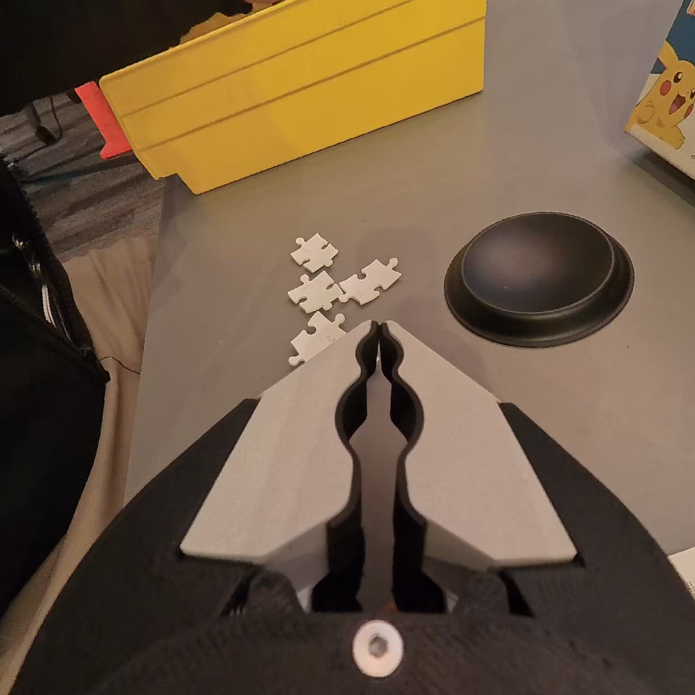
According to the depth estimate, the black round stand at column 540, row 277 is 19.5 cm from the camera.
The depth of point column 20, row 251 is 28.2 cm.
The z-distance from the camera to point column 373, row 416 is 19.4 cm.
